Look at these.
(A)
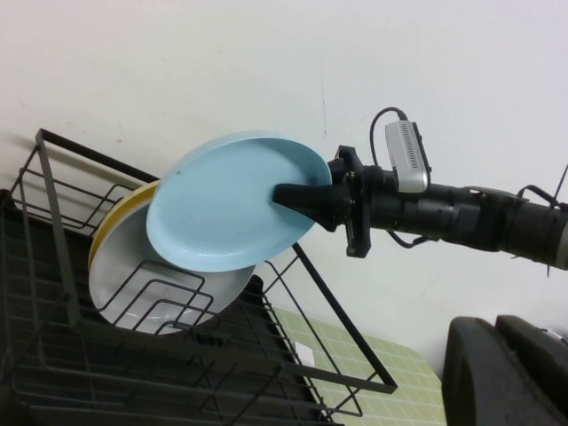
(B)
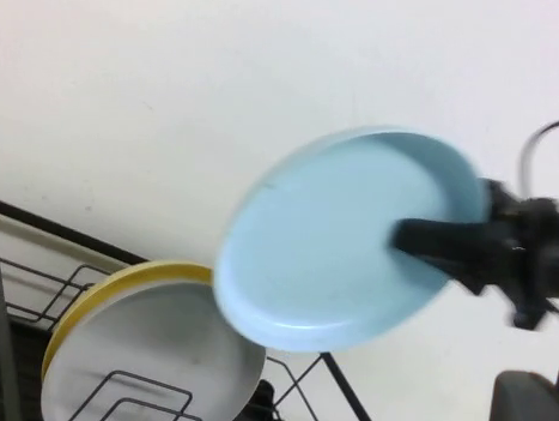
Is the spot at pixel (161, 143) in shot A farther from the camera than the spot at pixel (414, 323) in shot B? No.
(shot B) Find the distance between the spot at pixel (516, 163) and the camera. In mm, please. Roughly 870 mm.
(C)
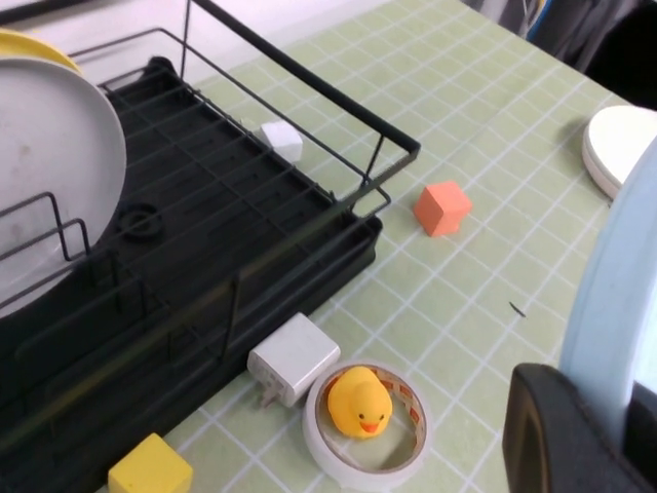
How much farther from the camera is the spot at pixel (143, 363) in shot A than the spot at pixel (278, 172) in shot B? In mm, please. 127 mm.
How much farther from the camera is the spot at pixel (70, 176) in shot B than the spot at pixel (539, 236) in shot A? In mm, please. 170 mm.
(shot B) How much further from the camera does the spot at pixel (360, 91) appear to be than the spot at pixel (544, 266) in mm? Roughly 287 mm.
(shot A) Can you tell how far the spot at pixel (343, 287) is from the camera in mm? Roughly 982 mm.
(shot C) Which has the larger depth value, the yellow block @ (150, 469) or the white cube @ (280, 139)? The white cube.
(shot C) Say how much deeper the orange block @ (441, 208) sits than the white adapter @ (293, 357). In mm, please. Roughly 145 mm.
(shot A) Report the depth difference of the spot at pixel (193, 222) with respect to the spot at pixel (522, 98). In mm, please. Roughly -348 mm.
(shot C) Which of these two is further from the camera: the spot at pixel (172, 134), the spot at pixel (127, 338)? The spot at pixel (172, 134).
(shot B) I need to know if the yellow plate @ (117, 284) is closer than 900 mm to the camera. Yes.
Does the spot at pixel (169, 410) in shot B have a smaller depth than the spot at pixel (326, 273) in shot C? No.
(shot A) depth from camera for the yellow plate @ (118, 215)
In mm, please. Roughly 560 mm.
